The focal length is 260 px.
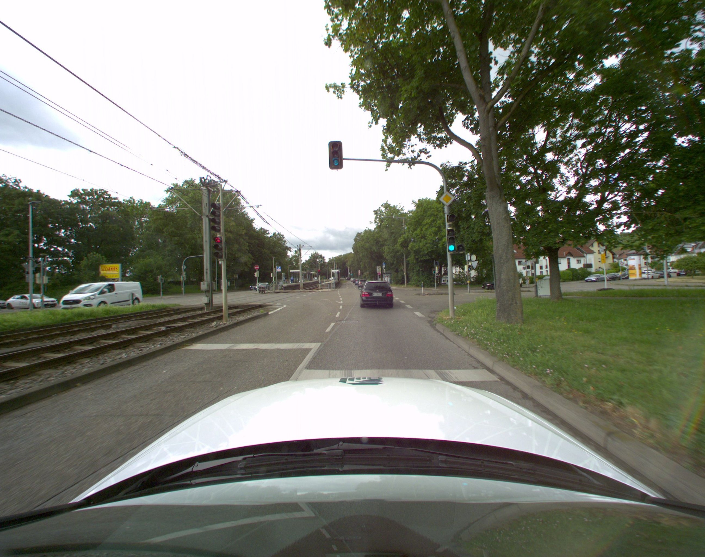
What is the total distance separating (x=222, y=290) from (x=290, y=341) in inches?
175

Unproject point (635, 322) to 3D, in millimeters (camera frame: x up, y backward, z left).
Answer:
(-1114, -6599, -6956)

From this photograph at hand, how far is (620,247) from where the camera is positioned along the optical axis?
8.55 metres

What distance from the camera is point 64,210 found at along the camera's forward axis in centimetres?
4231

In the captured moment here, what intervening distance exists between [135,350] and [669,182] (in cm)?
1516

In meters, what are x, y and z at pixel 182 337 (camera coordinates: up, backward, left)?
(-1.65, -7.30, 4.84)

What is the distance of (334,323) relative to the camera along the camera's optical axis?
9.30 m

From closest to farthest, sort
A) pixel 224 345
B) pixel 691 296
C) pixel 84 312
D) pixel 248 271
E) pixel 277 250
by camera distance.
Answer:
1. pixel 224 345
2. pixel 691 296
3. pixel 84 312
4. pixel 248 271
5. pixel 277 250

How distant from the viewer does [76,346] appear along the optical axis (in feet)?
22.1

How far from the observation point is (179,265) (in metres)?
46.8

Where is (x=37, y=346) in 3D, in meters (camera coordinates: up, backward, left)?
(-1.76, -6.75, 8.19)

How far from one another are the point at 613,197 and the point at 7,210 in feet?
209

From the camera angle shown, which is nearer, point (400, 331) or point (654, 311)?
point (400, 331)

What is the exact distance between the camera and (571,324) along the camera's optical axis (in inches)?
257

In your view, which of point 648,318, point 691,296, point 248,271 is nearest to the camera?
point 648,318

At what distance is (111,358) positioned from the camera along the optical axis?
5.30m

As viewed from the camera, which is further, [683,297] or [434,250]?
[434,250]

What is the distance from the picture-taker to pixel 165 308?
53.3ft

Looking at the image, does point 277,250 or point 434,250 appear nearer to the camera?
point 434,250

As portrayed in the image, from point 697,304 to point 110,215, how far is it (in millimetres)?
65579

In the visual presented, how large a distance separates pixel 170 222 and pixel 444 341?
57.6 m

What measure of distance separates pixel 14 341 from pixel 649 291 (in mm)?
26251

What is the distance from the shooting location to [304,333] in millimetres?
7713
